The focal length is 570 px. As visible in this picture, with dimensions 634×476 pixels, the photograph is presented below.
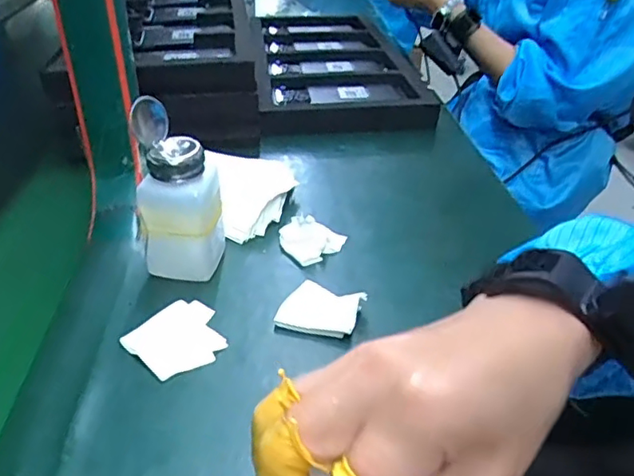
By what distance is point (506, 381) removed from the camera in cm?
20.5

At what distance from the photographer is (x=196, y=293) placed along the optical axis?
0.42m

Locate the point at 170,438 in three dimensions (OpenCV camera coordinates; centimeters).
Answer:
(-8.4, 11.4, 32.0)

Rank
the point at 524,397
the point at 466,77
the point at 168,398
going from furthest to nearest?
the point at 466,77 → the point at 168,398 → the point at 524,397

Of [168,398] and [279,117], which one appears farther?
[279,117]

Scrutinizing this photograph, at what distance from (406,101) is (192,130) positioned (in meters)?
0.25

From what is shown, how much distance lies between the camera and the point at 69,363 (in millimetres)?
368

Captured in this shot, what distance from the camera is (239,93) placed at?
609mm

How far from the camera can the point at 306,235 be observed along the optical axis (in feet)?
1.56

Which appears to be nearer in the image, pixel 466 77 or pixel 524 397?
pixel 524 397

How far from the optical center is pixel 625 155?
1895 millimetres

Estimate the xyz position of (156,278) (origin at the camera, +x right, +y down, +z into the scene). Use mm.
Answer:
(-126, 32, 443)

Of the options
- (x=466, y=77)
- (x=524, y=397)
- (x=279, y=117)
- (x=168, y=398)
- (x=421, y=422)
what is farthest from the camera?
(x=466, y=77)

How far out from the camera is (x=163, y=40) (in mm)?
710

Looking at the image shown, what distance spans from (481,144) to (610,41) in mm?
236

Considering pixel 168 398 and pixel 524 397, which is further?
pixel 168 398

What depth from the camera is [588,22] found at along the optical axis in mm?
755

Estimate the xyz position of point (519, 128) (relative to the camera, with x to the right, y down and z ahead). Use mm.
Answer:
(301, -163, 881)

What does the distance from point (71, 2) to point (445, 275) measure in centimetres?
34.8

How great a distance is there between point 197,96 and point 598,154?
25.53 inches

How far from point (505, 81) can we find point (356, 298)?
551 mm

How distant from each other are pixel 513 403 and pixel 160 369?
232mm

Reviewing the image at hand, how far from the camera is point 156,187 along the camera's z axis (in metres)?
0.40
